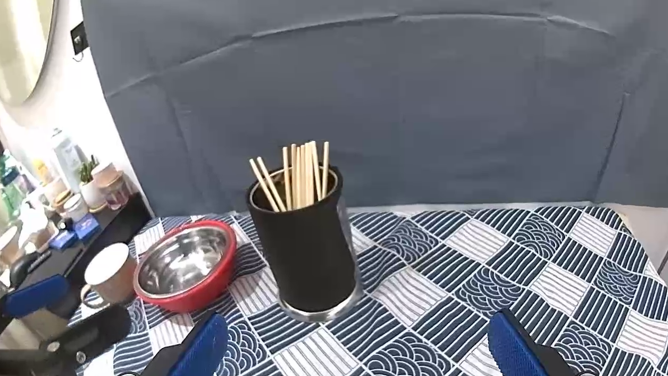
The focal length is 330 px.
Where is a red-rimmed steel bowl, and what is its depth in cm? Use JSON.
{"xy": [189, 267], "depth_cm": 47.7}
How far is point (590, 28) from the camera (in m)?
0.31
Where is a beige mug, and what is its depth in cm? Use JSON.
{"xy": [109, 274], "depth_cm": 40.9}
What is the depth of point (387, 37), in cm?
38.7
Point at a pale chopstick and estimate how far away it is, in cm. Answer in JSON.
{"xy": [268, 191], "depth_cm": 36.7}
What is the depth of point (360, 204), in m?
0.56
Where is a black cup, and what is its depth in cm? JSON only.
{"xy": [306, 243], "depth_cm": 33.1}
